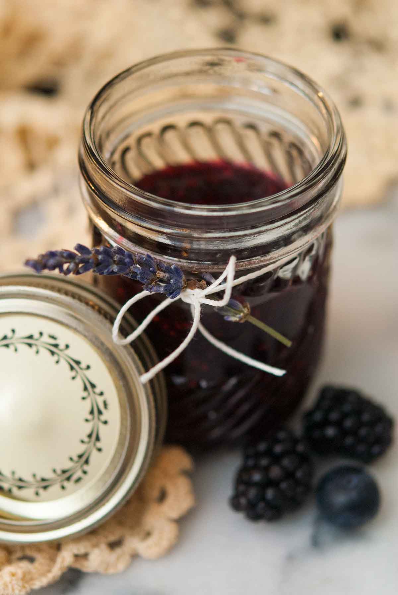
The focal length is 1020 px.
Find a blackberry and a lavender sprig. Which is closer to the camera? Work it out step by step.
Blackberry: at (272, 477), depth ≈ 28.3 cm
Lavender sprig: at (114, 266), depth ≈ 24.4 cm
Comparison: 24.4 < 28.3
Closer to the camera: lavender sprig
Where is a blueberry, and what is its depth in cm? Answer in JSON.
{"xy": [348, 497], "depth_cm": 28.5}
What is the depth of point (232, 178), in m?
0.294
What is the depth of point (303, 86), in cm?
28.2
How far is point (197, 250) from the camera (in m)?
0.249
